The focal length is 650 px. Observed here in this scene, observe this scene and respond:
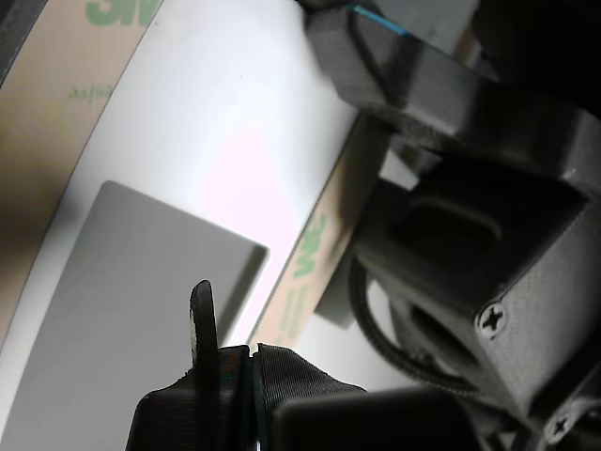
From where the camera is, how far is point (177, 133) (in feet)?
0.494

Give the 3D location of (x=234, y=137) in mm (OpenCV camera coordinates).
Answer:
(-20, -27, 168)

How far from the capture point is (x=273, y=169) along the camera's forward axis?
0.616ft

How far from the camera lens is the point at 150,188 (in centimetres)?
15.0

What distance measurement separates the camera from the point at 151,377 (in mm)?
180

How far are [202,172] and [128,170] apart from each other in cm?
2.6

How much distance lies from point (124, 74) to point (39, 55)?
2.4 centimetres

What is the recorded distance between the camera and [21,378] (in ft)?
0.449

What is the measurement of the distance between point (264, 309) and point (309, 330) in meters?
0.035

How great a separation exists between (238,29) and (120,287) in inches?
2.77

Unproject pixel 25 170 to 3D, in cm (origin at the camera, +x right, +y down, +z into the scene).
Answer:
(-5.7, -1.4, 11.6)

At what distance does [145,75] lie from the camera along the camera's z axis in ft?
0.439

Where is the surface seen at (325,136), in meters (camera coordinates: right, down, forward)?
(0.004, -0.033, 0.203)

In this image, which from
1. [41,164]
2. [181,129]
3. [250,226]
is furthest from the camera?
[250,226]

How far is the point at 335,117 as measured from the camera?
0.203m

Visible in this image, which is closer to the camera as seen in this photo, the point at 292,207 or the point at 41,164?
the point at 41,164

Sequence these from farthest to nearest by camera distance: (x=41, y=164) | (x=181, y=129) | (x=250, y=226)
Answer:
(x=250, y=226), (x=181, y=129), (x=41, y=164)

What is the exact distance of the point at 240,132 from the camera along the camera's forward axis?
0.555 ft

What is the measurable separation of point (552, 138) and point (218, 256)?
0.098m

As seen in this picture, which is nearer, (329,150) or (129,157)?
(129,157)

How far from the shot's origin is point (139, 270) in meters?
0.159

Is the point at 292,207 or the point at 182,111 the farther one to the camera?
the point at 292,207

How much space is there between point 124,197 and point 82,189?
0.014m
